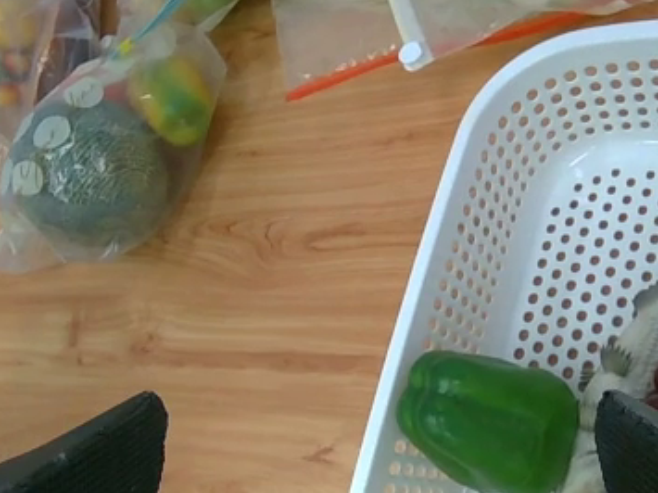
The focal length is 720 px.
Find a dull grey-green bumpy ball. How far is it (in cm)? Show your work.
Position in the image: (84, 176)
Edge pixels: (28, 122), (153, 232)
Apparent span = sqrt((153 - 28)**2 + (232 - 122)**2) = 167 px
Physical span ~ 12.1 cm
Distance from the camera = focal length * physical span / apparent span = 720 * 12.1 / 167 = 52.2 cm
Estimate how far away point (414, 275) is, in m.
0.387
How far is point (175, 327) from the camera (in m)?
0.573
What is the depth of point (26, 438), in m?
0.606
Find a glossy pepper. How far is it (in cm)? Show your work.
Position in the image: (495, 423)
Edge pixels: (399, 403), (572, 446)
Apparent span = sqrt((572 - 399)**2 + (446 - 403)**2) = 178 px
Physical span ~ 9.0 cm
Distance from the camera = focal length * physical span / apparent span = 720 * 9.0 / 178 = 36.4 cm
